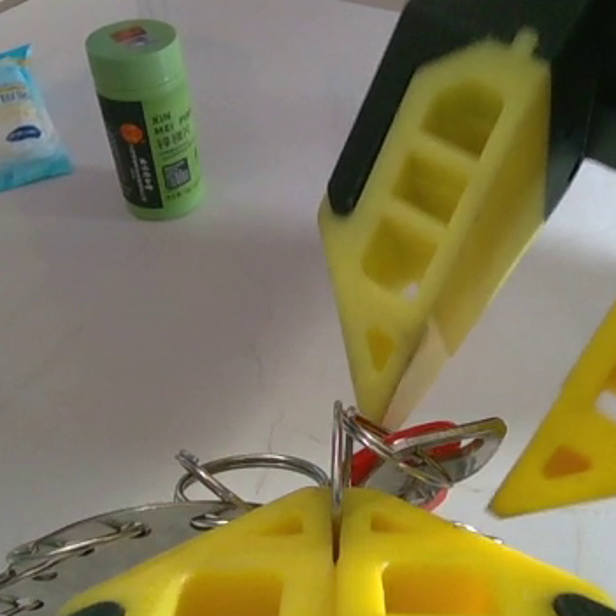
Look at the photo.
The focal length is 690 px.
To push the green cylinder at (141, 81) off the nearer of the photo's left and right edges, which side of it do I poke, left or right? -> Right.
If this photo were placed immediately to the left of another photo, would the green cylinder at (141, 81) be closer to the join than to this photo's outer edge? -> No.
